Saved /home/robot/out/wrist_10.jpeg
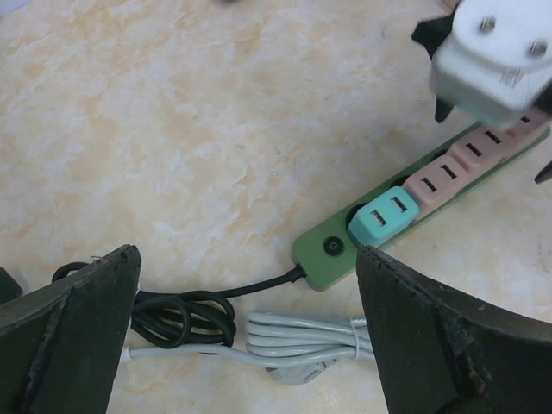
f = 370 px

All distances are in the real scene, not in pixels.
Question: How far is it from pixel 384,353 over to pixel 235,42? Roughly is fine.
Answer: Close to 0.40m.

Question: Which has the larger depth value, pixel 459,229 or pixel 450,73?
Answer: Pixel 459,229 is more distant.

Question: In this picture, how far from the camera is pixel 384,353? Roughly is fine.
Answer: Roughly 0.12m.

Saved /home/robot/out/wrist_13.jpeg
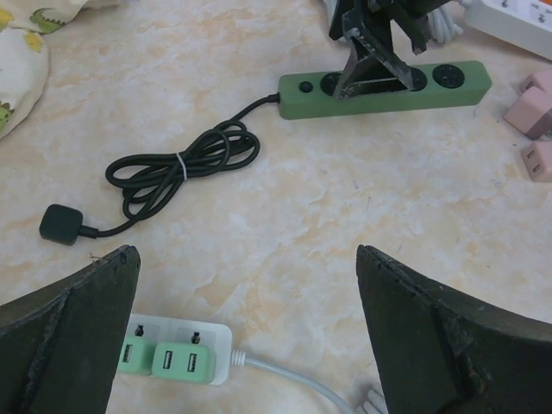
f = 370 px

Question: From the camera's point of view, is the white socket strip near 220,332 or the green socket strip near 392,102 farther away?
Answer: The green socket strip, it's more distant.

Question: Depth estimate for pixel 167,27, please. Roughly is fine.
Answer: About 0.52m.

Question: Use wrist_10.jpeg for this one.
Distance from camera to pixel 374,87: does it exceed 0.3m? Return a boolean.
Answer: true

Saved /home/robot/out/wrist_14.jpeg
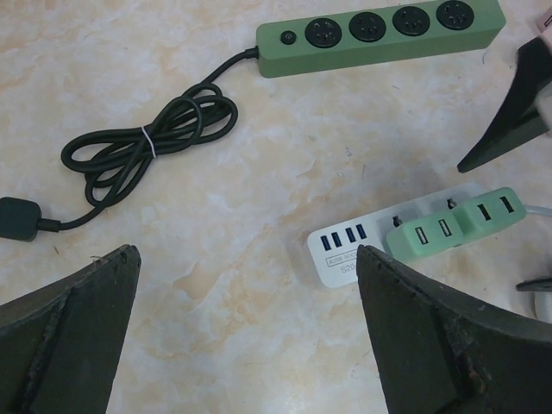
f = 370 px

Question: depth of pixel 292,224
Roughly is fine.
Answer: 0.34m.

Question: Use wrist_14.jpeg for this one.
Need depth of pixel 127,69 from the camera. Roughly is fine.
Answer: Somewhere near 0.39m.

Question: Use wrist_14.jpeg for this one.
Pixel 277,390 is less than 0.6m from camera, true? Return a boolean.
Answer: true

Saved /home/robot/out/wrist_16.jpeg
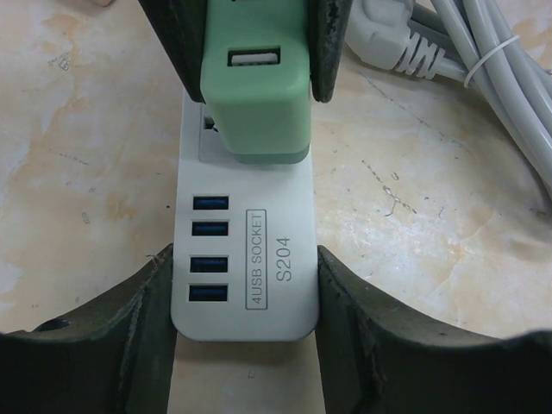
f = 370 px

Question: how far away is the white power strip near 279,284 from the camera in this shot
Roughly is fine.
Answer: Around 0.12m.

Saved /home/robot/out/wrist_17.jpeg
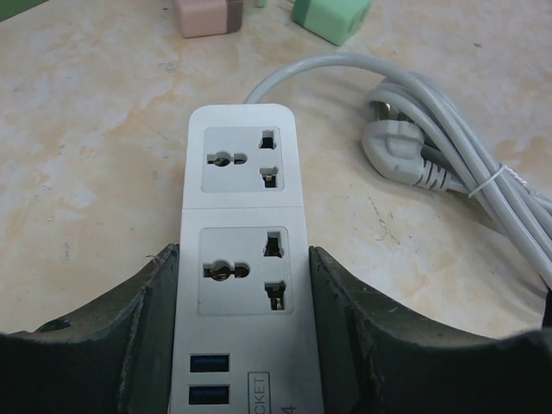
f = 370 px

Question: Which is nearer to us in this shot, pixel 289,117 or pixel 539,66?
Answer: Pixel 289,117 is in front.

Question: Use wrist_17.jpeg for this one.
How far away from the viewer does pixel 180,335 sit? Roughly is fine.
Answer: 0.12m or so.

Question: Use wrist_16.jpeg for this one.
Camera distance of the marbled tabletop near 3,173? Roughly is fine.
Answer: Maybe 0.16m.

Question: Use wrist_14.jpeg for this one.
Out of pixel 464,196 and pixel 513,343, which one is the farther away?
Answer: Pixel 464,196 is farther.

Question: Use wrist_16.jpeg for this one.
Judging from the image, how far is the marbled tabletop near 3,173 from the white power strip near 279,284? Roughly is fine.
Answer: About 0.14m.

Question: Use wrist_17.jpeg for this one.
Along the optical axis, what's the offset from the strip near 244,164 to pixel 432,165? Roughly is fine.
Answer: I'd say 0.06m.

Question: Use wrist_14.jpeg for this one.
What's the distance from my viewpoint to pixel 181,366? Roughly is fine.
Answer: It's 0.30m away.

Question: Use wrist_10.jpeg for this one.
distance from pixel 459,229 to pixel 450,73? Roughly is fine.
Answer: approx 0.22m

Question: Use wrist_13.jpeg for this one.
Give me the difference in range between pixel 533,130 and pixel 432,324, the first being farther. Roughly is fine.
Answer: Pixel 533,130 is 0.35m farther back.

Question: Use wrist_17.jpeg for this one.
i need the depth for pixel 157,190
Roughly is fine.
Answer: Roughly 0.20m.

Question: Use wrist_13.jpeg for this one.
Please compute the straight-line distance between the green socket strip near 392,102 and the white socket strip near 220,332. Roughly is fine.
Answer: They're about 0.32m apart.

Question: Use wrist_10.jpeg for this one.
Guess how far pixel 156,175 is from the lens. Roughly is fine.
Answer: Around 0.37m.

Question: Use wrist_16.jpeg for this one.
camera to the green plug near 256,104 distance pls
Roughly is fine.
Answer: The depth is 0.09m.

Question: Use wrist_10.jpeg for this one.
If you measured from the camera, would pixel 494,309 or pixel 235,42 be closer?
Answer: Pixel 494,309, I think.

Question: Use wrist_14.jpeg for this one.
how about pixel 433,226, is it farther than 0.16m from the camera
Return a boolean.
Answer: true

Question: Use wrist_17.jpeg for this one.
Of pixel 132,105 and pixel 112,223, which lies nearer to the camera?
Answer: Pixel 112,223 sits closer.

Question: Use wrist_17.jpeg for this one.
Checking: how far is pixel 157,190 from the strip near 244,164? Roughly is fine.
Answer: Somewhere around 0.07m.

